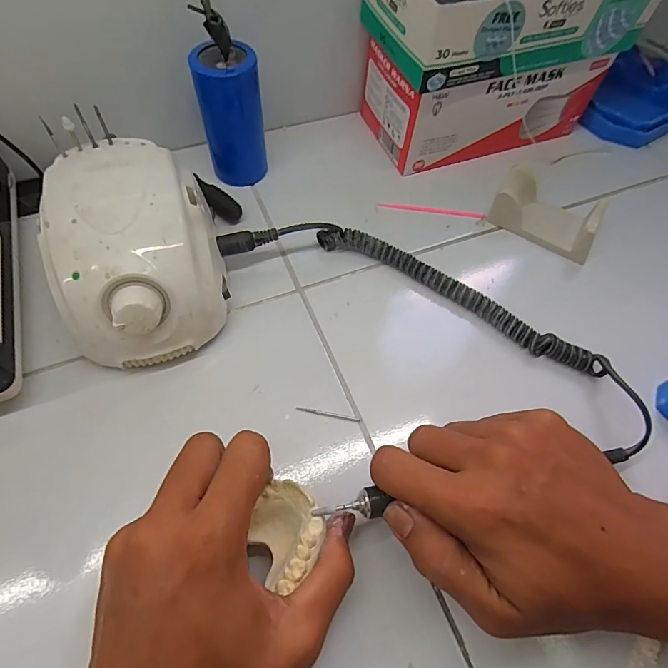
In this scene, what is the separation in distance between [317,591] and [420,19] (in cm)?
35.7

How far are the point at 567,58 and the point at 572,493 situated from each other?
0.343 m

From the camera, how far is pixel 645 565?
0.640 ft

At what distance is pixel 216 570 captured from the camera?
18.3 centimetres

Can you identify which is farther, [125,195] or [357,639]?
[125,195]

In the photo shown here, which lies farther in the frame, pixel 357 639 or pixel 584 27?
pixel 584 27

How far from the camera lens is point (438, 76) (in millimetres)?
321

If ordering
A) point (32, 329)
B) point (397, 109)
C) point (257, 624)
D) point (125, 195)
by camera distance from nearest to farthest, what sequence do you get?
point (257, 624), point (125, 195), point (32, 329), point (397, 109)

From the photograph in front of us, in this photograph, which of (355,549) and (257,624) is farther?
(355,549)

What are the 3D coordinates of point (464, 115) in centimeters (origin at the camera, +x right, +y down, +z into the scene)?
(11.2, -18.7, 37.1)

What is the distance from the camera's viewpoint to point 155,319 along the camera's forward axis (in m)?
0.263

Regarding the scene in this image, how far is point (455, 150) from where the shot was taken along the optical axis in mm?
399

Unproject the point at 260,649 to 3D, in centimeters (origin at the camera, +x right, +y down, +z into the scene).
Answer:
(-3.2, 13.7, 18.7)

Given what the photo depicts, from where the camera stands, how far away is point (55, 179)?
0.918 feet

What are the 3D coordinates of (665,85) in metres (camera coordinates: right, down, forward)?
(0.334, -0.250, 0.435)

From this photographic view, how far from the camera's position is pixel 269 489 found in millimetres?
238

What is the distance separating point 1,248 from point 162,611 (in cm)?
26.6

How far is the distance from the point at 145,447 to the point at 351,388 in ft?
0.490

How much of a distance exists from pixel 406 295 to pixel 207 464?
0.645 ft

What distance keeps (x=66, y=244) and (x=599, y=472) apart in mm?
321

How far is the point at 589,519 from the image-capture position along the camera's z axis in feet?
0.660

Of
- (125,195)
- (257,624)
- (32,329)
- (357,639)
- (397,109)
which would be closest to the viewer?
(257,624)

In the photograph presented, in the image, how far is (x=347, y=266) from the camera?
0.358 meters
